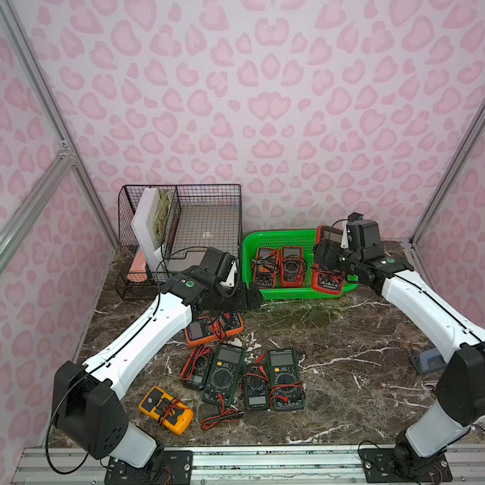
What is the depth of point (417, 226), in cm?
121.4
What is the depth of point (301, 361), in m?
0.92
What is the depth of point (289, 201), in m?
1.13
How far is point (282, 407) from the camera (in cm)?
81.1
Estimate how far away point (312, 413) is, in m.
0.83
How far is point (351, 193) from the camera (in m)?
1.11
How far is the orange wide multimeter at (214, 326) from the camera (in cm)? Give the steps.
True size ≈ 18.5 cm
Endpoints: (184, 336), (243, 316)
Size in pixels = √((243 − 184)² + (336 − 316)²) = 62 px
Focal length ≈ 310 px
Distance = focal length × true size ÷ size in pixels = 310 × 18.5 ÷ 62 = 92.5 cm
